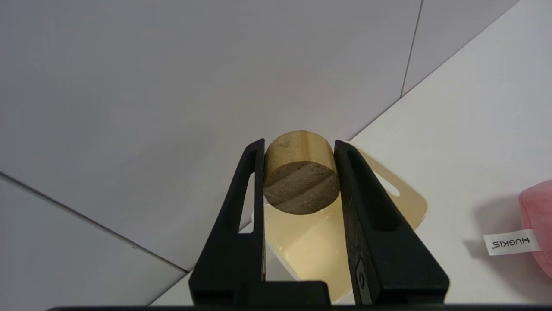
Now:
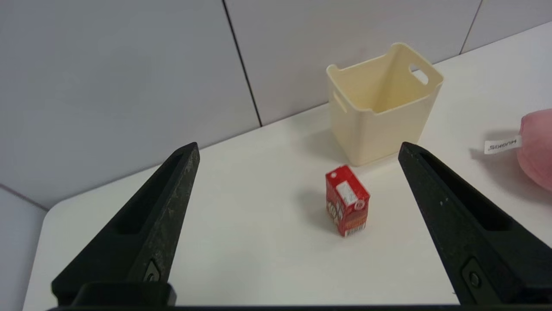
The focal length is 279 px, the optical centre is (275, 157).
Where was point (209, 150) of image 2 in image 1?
out of view
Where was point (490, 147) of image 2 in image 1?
[495, 245]
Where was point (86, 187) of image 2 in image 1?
out of view
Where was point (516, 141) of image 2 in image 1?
[529, 239]
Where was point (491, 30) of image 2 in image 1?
[425, 66]
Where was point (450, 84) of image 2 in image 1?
[405, 144]
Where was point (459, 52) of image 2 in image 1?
[400, 95]
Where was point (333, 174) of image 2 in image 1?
out of view
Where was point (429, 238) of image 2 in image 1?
out of view
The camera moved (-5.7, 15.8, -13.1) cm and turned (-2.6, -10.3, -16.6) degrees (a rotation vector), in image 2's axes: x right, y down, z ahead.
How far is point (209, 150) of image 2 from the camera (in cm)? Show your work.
In image 1: out of view, so can't triangulate
Depth by eye: about 49.3 cm
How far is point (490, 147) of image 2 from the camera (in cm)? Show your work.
In image 1: (495, 245)
Lens distortion: small
With the camera's turn undone = (495, 245) rotated by (2.6, 10.3, 16.6) degrees = (543, 320)
Shift in y = 320 - 147 = 173 px
Pixels from centre = 320 - 157 = 163 px
Depth = (focal length * move down - pixels from centre * move ahead) / shift = (279 * 15.8 - 163 * (-13.1)) / 173 = (4408.2 - (-2135.3)) / 173 = 6543.5 / 173 = 37.8 cm
